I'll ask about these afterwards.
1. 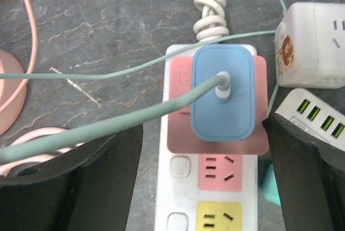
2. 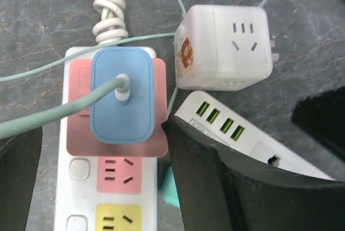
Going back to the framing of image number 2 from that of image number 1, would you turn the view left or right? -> right
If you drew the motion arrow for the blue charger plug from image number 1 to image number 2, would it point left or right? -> left
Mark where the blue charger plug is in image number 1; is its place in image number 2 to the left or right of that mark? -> left
